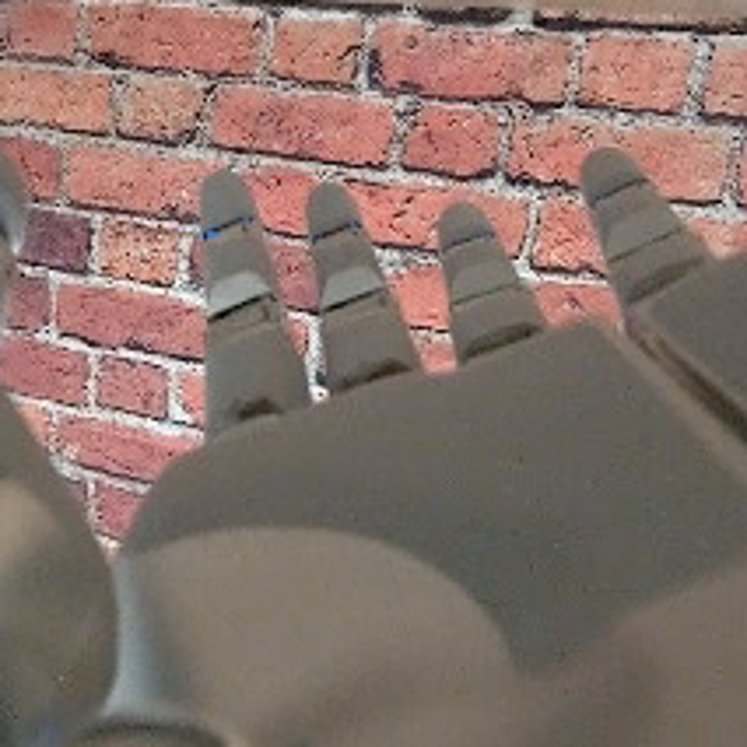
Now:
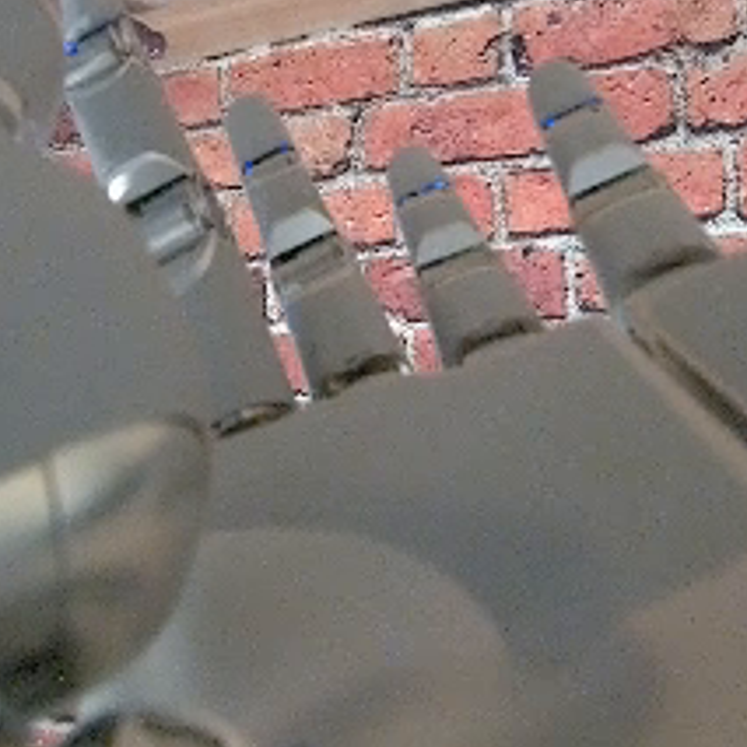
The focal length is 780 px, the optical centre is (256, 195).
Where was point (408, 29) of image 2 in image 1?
[275, 16]
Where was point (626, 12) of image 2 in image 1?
[475, 54]
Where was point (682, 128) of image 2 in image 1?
[500, 174]
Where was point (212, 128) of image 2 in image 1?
[63, 66]
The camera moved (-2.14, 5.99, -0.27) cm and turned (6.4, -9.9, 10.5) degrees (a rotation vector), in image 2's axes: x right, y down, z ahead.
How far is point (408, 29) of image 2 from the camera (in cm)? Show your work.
Same point in image 1: (275, 16)
Lens distortion: small, but non-square pixels can throw off triangulation
Depth by eye ~ 75.8 cm
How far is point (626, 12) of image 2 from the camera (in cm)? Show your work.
Same point in image 1: (475, 54)
Lens distortion: small, but non-square pixels can throw off triangulation
Depth by eye ~ 68.1 cm
